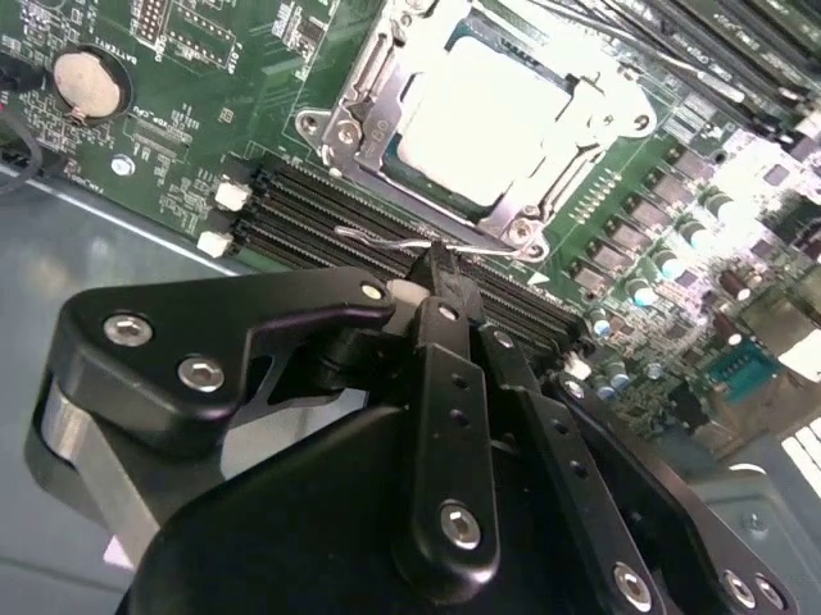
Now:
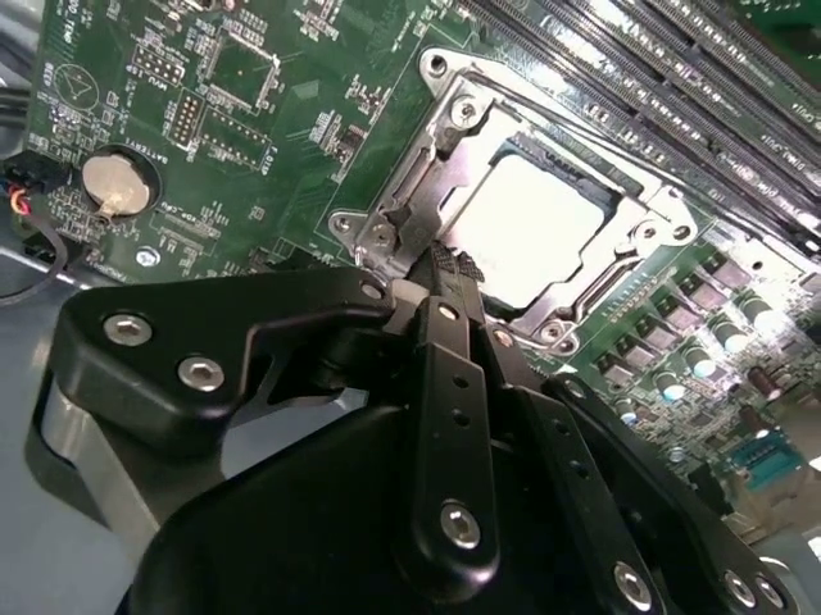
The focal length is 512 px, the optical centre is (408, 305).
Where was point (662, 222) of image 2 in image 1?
[621, 109]
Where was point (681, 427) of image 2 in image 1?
[657, 340]
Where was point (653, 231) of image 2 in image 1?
[612, 117]
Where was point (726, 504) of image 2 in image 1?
[703, 415]
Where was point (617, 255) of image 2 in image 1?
[579, 148]
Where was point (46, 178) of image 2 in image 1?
[18, 76]
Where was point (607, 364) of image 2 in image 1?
[577, 269]
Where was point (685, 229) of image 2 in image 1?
[645, 120]
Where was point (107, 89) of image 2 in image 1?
out of view
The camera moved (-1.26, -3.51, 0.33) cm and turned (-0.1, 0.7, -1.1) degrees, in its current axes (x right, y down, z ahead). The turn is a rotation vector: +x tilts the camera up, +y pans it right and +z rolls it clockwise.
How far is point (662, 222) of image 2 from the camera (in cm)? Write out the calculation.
Match in image 1: (621, 109)
Lens distortion: small
Corrected for the turn = (621, 109) rotated by (0.1, -0.7, 1.1) degrees = (618, 113)
Parallax in y = 113 − 222 = -109 px
Pixels from centre = 113 − 305 = -192 px
Depth = (focal length × move down − pixels from centre × move ahead) ÷ parallax = (512 × (-3.51) − (-192) × 0.33) ÷ (-109) = (-1797.12 − (-63.36)) ÷ (-109) = -1733.76 ÷ (-109) = 15.9 cm
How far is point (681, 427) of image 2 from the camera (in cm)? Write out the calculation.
Match in image 1: (657, 340)
Lens distortion: small
Corrected for the turn = (657, 340) rotated by (0.1, -0.7, 1.1) degrees = (649, 344)
Parallax in y = 344 − 427 = -83 px
Pixels from centre = 344 − 305 = 39 px
Depth = (focal length × move down − pixels from centre × move ahead) ÷ parallax = (512 × (-3.51) − 39 × 0.33) ÷ (-83) = (-1797.12 − 12.87) ÷ (-83) = -1809.99 ÷ (-83) = 21.8 cm
